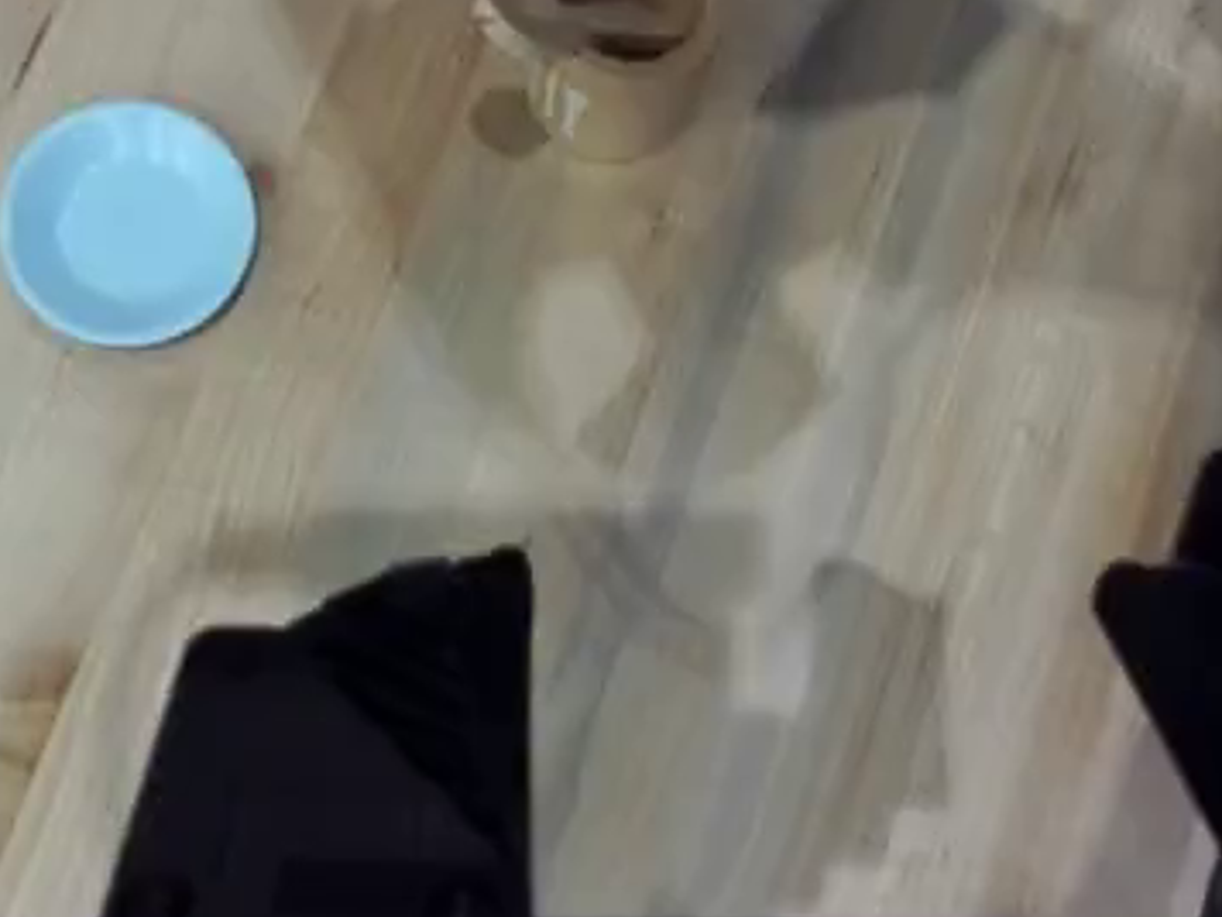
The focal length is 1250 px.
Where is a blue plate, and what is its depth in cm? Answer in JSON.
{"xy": [128, 200], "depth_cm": 39.9}
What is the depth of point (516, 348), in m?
0.41
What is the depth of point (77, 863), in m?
0.38
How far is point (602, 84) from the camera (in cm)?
36.1
